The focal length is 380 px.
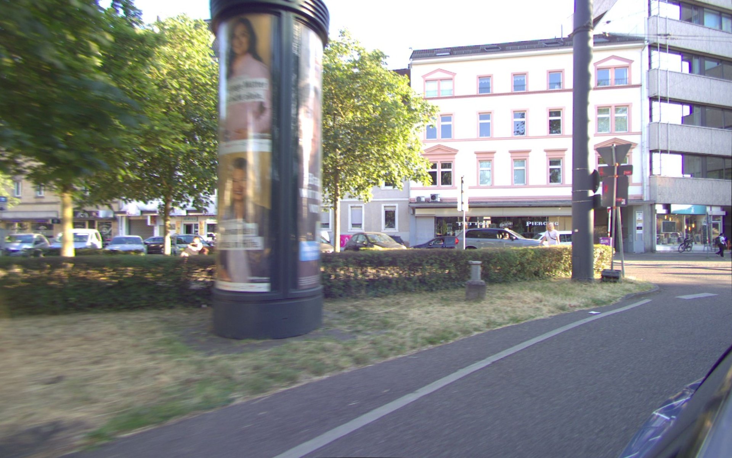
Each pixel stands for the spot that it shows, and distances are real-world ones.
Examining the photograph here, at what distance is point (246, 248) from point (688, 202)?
3564 cm

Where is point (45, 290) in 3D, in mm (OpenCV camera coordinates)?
(-4830, 966, 5799)

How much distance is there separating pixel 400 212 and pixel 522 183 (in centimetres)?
1021

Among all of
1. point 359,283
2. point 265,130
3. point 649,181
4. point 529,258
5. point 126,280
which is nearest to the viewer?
point 265,130

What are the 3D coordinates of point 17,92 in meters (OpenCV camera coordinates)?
(-4.18, -1.54, 4.60)

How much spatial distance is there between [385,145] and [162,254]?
8623mm

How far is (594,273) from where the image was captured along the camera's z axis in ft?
36.8

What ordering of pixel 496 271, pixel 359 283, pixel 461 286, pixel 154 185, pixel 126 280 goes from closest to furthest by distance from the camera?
1. pixel 126 280
2. pixel 359 283
3. pixel 461 286
4. pixel 496 271
5. pixel 154 185

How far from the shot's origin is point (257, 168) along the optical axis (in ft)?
15.6

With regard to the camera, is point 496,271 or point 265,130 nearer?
point 265,130

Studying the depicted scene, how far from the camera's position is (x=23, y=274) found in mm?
5783

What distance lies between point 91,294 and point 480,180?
95.5 feet

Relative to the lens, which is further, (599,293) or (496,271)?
(496,271)

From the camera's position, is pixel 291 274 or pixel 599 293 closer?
pixel 291 274

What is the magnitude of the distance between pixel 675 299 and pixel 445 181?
31.2 meters

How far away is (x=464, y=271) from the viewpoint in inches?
347

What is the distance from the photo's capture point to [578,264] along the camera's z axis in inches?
363

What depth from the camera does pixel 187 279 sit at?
20.9ft

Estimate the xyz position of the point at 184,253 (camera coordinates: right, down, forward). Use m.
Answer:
(-3.22, 0.51, 6.89)

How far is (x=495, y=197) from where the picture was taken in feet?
100

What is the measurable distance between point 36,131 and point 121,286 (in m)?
2.58

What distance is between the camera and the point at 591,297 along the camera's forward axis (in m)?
7.72

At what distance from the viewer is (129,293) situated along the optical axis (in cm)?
608
